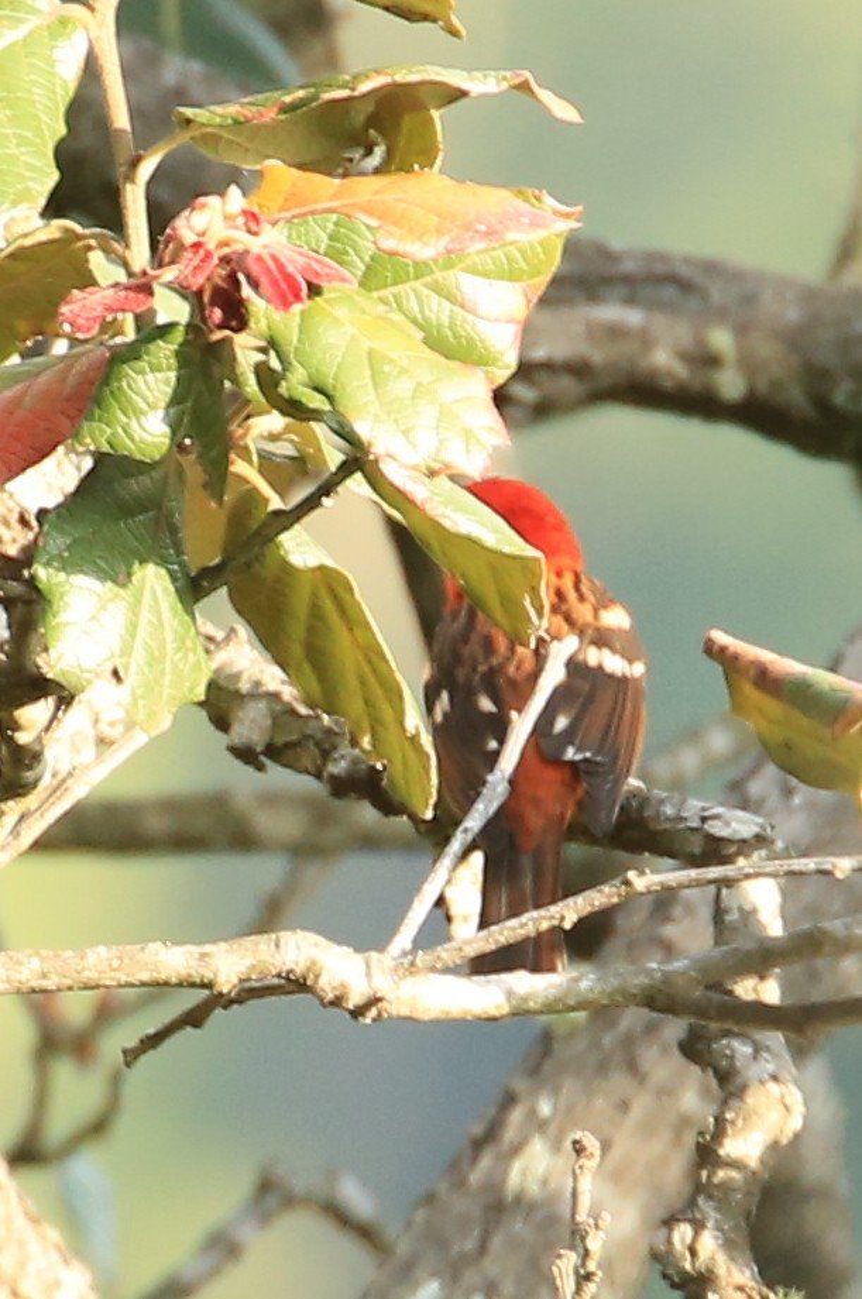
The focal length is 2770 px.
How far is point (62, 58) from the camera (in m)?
0.840
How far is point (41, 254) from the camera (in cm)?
83.0
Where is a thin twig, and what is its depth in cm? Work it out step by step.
Location: (484, 800)
Endpoints: (394, 955), (574, 636)
Apparent size = sqrt((574 - 394)^2 + (955 - 636)^2) = 366 px
Actual size: about 12.3 cm
Distance = focal length * actual size / apparent size = 2770 * 12.3 / 366 = 93.1 cm
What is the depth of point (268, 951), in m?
0.829
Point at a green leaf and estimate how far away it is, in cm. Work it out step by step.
Location: (351, 119)
Endpoints: (188, 136), (569, 105)
Apparent size = sqrt((569 - 188)^2 + (136 - 105)^2) = 382 px
Actual size: about 11.7 cm
Distance = focal length * actual size / apparent size = 2770 * 11.7 / 382 = 84.8 cm
